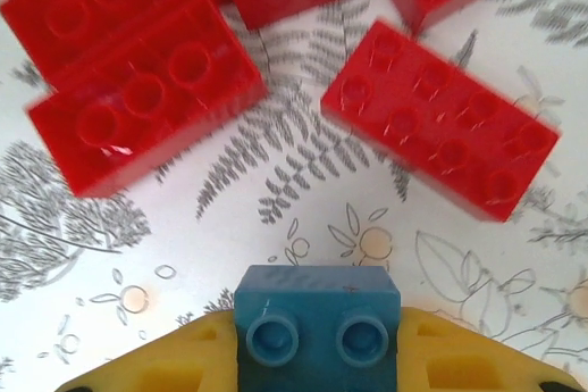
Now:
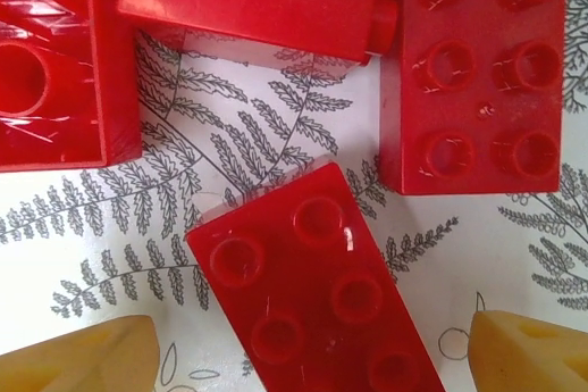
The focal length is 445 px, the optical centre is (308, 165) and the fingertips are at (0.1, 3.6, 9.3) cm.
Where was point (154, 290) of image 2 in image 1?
[317, 175]
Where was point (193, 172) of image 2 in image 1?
[302, 91]
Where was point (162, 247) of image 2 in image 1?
[308, 146]
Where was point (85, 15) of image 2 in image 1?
[212, 14]
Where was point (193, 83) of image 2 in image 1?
[274, 42]
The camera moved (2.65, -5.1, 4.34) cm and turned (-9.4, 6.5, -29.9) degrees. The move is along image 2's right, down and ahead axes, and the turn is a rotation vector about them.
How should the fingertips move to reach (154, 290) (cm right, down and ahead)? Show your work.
Same point in image 1: (317, 175)
Lens distortion: small
With the camera's turn undone = (317, 175) rotated by (9.4, -6.5, 29.9) degrees = (281, 95)
Shift in y = 95 - 290 = -195 px
Pixels from centre = 95 - 165 = -70 px
Depth = (focal length * move down - pixels from centre * move ahead) / shift = (445 * (-5.1) - (-70) * 4.34) / (-195) = (-2269.5 - (-303.8)) / (-195) = -1965.7 / (-195) = 10.1 cm
Right of the camera = (x - centre x) * depth / focal length = (154 - 308) * 10.1 / 445 = -3.5 cm
Down from the camera = (y - centre y) * depth / focal length = (290 - 165) * 10.1 / 445 = 2.8 cm
From the fingertips = (right, down, depth) - fingertips = (-3.5, 2.8, 10.1) - (0.1, 3.6, 9.3) = (-3.6, -0.8, 0.8) cm
Would the fingertips close on that exact spot? maybe
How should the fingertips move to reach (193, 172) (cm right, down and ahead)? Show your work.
Same point in image 1: (302, 91)
Lens distortion: small
With the camera's turn undone = (302, 91) rotated by (9.4, -6.5, 29.9) degrees = (311, 10)
Shift in y = 10 - 172 = -162 px
Pixels from centre = 10 - 165 = -155 px
Depth = (focal length * move down - pixels from centre * move ahead) / shift = (445 * (-5.1) - (-155) * 4.34) / (-162) = (-2269.5 - (-672.7)) / (-162) = -1596.8 / (-162) = 9.9 cm
Right of the camera = (x - centre x) * depth / focal length = (193 - 308) * 9.9 / 445 = -2.6 cm
Down from the camera = (y - centre y) * depth / focal length = (172 - 165) * 9.9 / 445 = 0.2 cm
From the fingertips = (right, down, depth) - fingertips = (-2.6, 0.2, 9.9) - (0.1, 3.6, 9.3) = (-2.7, -3.4, 0.6) cm
Would the fingertips close on that exact spot? no
